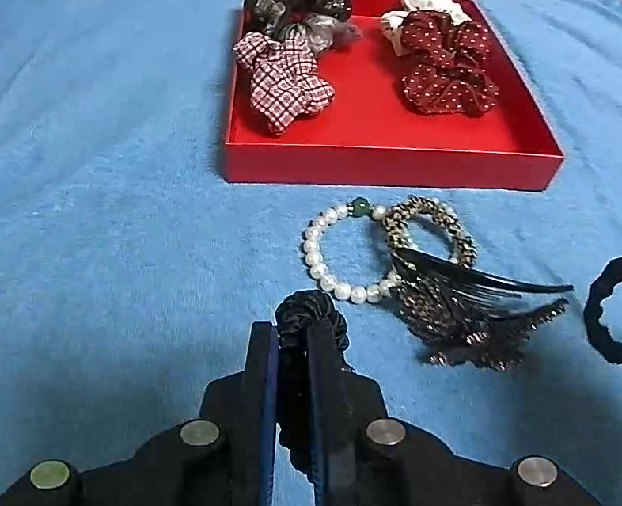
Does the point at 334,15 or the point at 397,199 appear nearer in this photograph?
the point at 397,199

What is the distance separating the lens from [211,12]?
0.45 metres

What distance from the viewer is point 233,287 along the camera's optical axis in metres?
0.27

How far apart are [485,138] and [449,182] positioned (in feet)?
0.23

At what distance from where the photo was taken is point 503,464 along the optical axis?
8.64 inches

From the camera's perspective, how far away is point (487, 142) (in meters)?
0.36

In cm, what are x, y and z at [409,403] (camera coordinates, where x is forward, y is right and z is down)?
(23.8, 5.0, 7.7)

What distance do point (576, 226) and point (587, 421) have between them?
148 millimetres

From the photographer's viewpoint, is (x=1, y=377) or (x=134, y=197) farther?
(x=134, y=197)

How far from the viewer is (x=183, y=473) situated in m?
0.07

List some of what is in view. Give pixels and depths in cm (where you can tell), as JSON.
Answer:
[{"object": "leopard-print hair tie", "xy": [436, 221]}, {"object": "pearl bracelet", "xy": [329, 260]}, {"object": "red tray", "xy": [392, 165], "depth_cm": 30.9}, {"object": "checked scrunchie", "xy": [286, 82], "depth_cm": 32.6}]

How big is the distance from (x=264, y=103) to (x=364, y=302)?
15.0 centimetres

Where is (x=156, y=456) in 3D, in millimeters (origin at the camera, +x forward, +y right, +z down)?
(68, -24, 32)

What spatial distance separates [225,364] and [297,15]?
0.985ft

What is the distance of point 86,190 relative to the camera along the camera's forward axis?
0.30 m

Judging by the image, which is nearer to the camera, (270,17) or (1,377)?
(1,377)

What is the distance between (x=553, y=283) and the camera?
0.29 m

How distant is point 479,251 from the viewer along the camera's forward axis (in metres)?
0.30
